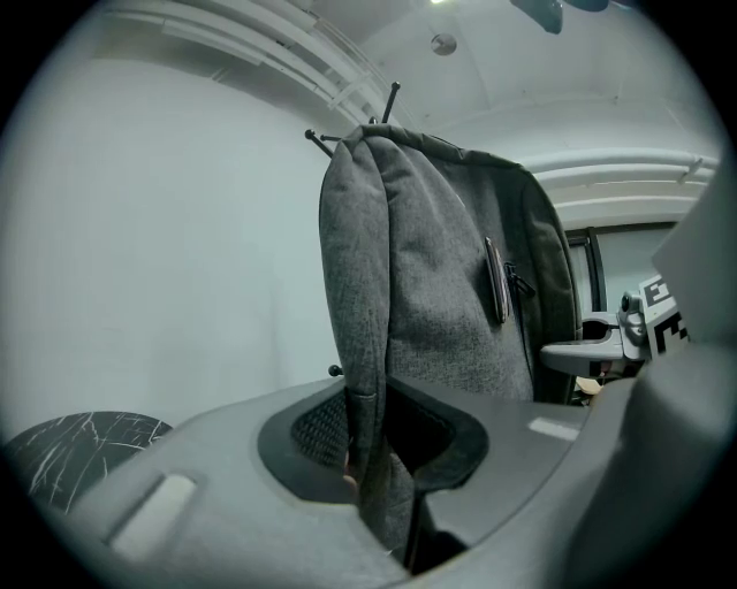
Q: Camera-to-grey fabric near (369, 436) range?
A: 8 cm
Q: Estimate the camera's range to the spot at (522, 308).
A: 15 cm
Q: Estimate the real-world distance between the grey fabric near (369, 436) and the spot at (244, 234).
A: 100 cm
